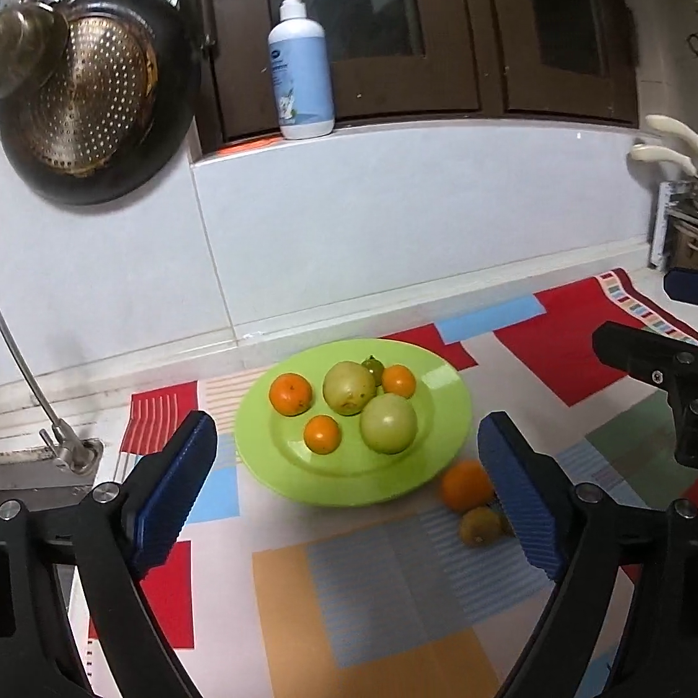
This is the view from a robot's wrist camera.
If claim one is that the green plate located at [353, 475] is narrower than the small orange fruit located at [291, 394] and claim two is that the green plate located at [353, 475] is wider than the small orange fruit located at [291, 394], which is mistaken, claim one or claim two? Claim one
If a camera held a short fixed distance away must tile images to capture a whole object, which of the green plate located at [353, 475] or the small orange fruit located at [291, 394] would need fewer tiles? The small orange fruit
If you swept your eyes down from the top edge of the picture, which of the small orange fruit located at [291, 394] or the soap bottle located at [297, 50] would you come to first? The soap bottle
